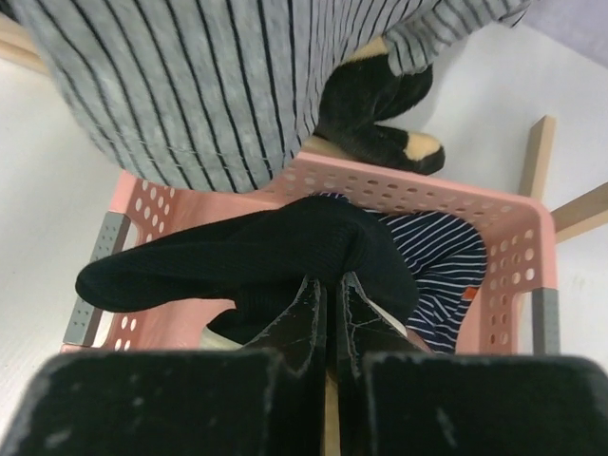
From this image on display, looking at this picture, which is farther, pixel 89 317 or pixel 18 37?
pixel 18 37

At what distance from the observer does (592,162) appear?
40.0 cm

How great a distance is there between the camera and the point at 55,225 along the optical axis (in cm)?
33.8

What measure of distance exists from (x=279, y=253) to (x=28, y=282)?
0.886 feet

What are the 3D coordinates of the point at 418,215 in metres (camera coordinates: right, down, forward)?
(0.090, -0.010, 0.316)

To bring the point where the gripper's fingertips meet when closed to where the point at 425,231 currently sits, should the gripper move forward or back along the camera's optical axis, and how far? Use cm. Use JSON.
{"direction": "forward", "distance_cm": 16.1}

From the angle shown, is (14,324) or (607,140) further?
(607,140)

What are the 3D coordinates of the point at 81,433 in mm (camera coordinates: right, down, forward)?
(-17, 15, 32)

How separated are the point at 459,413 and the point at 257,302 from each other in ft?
0.403

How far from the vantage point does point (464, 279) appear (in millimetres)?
308

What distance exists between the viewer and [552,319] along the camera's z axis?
258 millimetres

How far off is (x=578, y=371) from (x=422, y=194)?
0.900ft

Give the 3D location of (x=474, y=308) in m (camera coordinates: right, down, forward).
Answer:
(0.145, 0.068, 0.337)

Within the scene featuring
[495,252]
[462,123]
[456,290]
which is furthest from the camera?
[462,123]

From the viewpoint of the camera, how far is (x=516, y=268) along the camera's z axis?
0.298m

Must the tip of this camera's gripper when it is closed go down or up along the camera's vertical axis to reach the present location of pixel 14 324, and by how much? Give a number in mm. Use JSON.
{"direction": "down", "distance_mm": 53}

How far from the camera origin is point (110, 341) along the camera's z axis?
0.266 m

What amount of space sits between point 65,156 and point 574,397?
39.9 cm

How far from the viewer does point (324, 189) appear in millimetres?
314

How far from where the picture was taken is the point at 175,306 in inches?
12.75

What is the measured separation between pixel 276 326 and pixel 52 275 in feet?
0.978

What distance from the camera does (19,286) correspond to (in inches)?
12.67

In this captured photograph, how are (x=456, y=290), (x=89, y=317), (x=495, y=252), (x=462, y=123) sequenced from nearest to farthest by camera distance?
(x=89, y=317)
(x=456, y=290)
(x=495, y=252)
(x=462, y=123)

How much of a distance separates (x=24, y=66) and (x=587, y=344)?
21.74 inches

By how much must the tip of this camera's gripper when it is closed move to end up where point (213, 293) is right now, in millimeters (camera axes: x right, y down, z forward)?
(-44, 7, 7)

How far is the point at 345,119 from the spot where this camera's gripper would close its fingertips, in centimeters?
14.3

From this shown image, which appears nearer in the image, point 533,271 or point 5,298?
point 533,271
